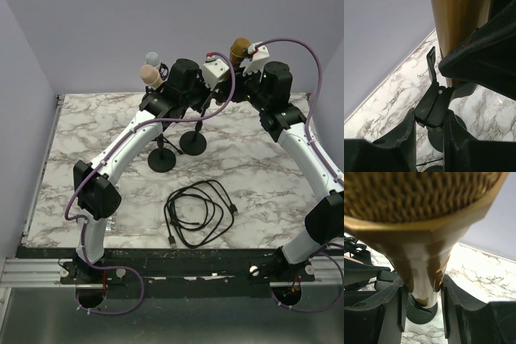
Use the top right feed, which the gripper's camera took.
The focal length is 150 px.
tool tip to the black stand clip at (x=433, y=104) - 1.9 centimetres.
